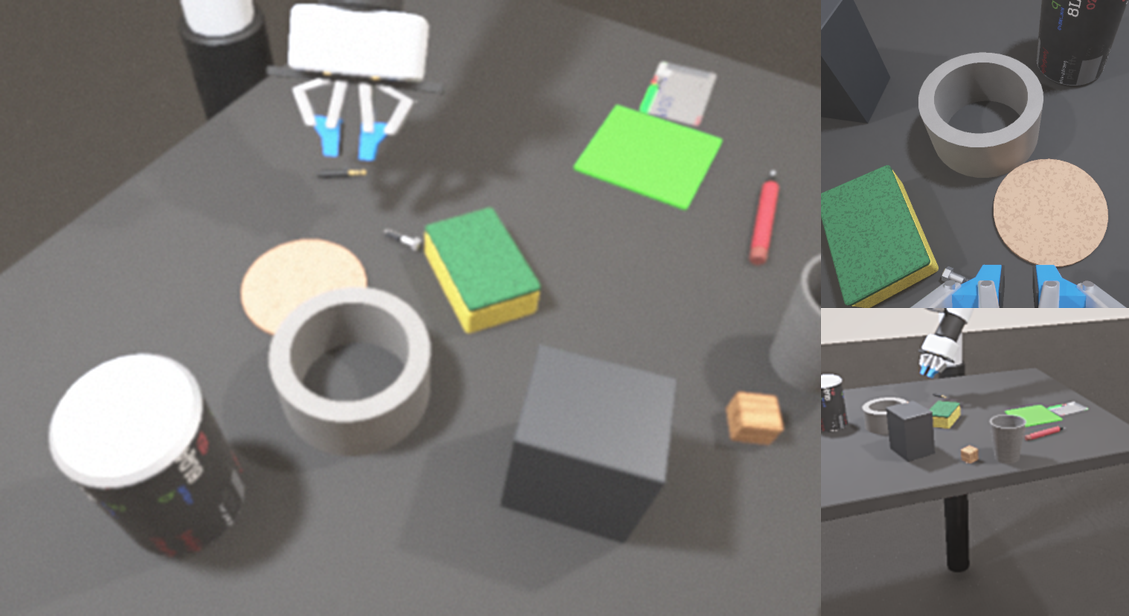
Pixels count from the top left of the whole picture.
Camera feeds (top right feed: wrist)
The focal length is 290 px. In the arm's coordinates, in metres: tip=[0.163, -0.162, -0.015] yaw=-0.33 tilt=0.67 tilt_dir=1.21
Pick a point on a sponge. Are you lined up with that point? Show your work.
Sponge: at (874, 238)
Going straight down, the gripper lands at: (1016, 293)
Offset right in the image: about -0.096 m
Offset up in the image: about 0.031 m
Image right, in the arm's axes = (cos(yaw), sin(yaw)) = (cos(-0.33), sin(-0.33)) = (0.946, -0.324)
Image up, in the arm's axes = (-sin(yaw), cos(yaw)) = (0.324, 0.946)
Move = offset right * image right + offset up * image up = -0.096 * (0.946, -0.324) + 0.031 * (0.324, 0.946) = (-0.081, 0.060) m
Target = tip + move = (0.163, -0.162) + (-0.081, 0.060) = (0.082, -0.102) m
Length of the move = sqrt((-0.081)^2 + 0.060^2) = 0.101 m
Lined up (within 0.02 m)? 0.101 >= 0.02, so no
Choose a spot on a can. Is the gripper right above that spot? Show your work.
Can: at (1077, 38)
Going straight down, the gripper lands at: (1016, 293)
Offset right in the image: about 0.053 m
Offset up in the image: about 0.201 m
Image right, in the arm's axes = (cos(yaw), sin(yaw)) = (cos(-0.33), sin(-0.33)) = (0.946, -0.324)
Image up, in the arm's axes = (-sin(yaw), cos(yaw)) = (0.324, 0.946)
Move = offset right * image right + offset up * image up = 0.053 * (0.946, -0.324) + 0.201 * (0.324, 0.946) = (0.115, 0.173) m
Target = tip + move = (0.163, -0.162) + (0.115, 0.173) = (0.278, 0.011) m
Length of the move = sqrt(0.115^2 + 0.173^2) = 0.208 m
Lined up (within 0.02 m)? 0.208 >= 0.02, so no
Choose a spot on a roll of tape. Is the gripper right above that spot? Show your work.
Roll of tape: at (974, 87)
Going straight down, the gripper lands at: (1016, 293)
Offset right in the image: about -0.040 m
Offset up in the image: about 0.181 m
Image right, in the arm's axes = (cos(yaw), sin(yaw)) = (cos(-0.33), sin(-0.33)) = (0.946, -0.324)
Image up, in the arm's axes = (-sin(yaw), cos(yaw)) = (0.324, 0.946)
Move = offset right * image right + offset up * image up = -0.040 * (0.946, -0.324) + 0.181 * (0.324, 0.946) = (0.021, 0.184) m
Target = tip + move = (0.163, -0.162) + (0.021, 0.184) = (0.184, 0.022) m
Length of the move = sqrt(0.021^2 + 0.184^2) = 0.185 m
Lined up (within 0.02 m)? 0.185 >= 0.02, so no
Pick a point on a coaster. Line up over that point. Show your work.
Coaster: at (1050, 213)
Going straight down, the gripper lands at: (1016, 293)
Offset right in the image: about 0.028 m
Offset up in the image: about 0.060 m
Image right, in the arm's axes = (cos(yaw), sin(yaw)) = (cos(-0.33), sin(-0.33)) = (0.946, -0.324)
Image up, in the arm's axes = (-sin(yaw), cos(yaw)) = (0.324, 0.946)
Move = offset right * image right + offset up * image up = 0.028 * (0.946, -0.324) + 0.060 * (0.324, 0.946) = (0.046, 0.048) m
Target = tip + move = (0.163, -0.162) + (0.046, 0.048) = (0.209, -0.114) m
Length of the move = sqrt(0.046^2 + 0.048^2) = 0.066 m
Lined up already (within 0.02 m)? 0.066 >= 0.02, so no
